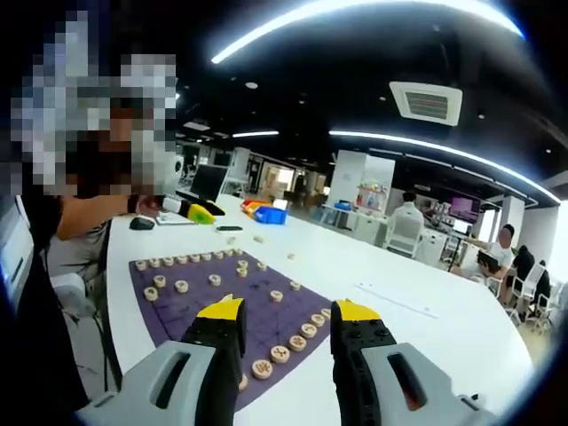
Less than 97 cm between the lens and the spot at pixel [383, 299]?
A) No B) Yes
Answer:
B
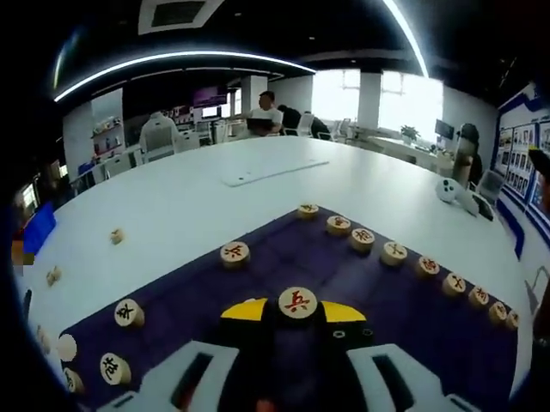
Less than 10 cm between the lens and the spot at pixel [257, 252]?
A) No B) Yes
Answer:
A
